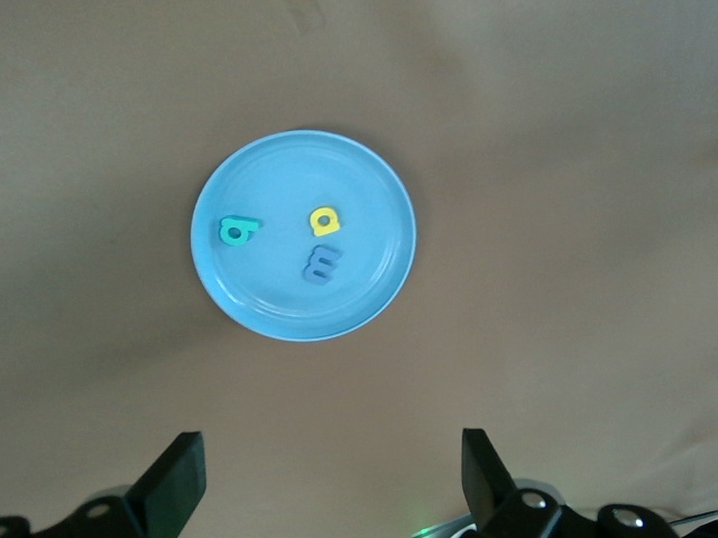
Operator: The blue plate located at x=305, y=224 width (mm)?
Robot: About 197 mm
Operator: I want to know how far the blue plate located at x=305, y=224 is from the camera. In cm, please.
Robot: About 40.2 cm
